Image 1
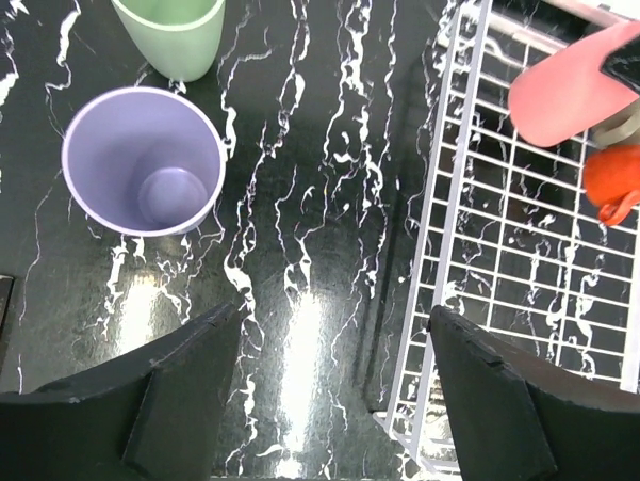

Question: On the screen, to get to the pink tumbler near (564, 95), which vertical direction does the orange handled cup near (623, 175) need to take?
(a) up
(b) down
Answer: (a)

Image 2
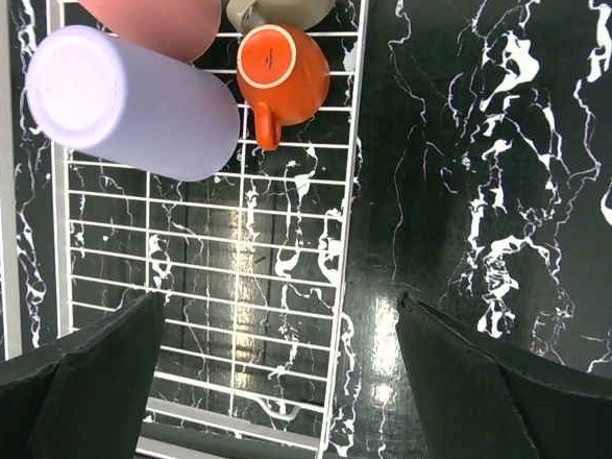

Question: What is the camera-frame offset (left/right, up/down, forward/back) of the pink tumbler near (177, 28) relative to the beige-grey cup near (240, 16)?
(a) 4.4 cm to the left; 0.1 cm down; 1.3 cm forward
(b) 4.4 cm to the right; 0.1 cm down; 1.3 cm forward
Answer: (a)

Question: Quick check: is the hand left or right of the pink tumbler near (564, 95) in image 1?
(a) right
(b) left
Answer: (b)

